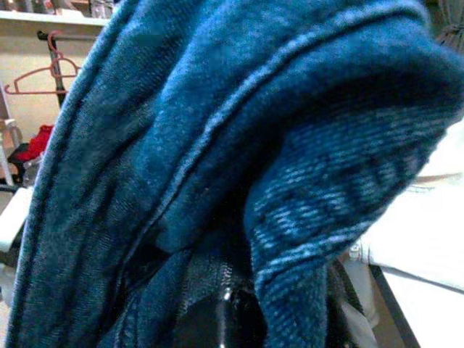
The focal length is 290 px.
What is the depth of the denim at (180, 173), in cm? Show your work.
Actual size ≈ 8.5 cm
Edges: (39, 173), (415, 173)
Size in the image = 415 - 39 = 376 px
Distance = focal length * actual size / size in the image = 290 * 8.5 / 376 = 6.6 cm
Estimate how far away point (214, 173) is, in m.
0.063
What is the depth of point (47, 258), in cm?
8.1
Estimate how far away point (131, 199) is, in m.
0.079
